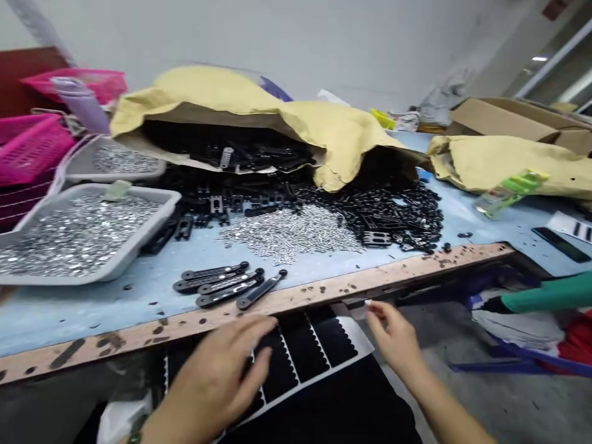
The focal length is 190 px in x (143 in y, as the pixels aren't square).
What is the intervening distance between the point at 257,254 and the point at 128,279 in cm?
19.7

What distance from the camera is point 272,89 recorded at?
1166 millimetres

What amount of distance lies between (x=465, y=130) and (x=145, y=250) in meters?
1.60

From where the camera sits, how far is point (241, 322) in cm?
22.6

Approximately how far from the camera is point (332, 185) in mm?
519

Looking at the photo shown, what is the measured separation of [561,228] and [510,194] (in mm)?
293

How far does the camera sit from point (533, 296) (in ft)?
0.67

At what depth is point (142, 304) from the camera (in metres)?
0.32

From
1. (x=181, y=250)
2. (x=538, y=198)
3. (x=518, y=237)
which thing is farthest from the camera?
(x=538, y=198)

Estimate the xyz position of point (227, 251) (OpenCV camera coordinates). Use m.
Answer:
(-0.128, 0.077, 0.402)

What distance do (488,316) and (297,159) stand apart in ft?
2.90

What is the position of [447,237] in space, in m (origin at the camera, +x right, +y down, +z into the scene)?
(0.410, 0.057, 0.471)

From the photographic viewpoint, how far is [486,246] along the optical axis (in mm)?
468

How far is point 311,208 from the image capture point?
0.50 metres

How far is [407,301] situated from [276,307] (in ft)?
3.18

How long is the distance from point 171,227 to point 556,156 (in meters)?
1.27

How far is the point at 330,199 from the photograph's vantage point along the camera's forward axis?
549 mm

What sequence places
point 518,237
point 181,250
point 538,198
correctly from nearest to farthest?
1. point 181,250
2. point 518,237
3. point 538,198

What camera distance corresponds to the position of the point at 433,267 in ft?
1.32

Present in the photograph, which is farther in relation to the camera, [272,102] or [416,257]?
[272,102]

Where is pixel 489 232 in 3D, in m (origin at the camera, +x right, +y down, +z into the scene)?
(0.570, 0.043, 0.495)

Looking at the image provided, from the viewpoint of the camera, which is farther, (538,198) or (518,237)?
(538,198)
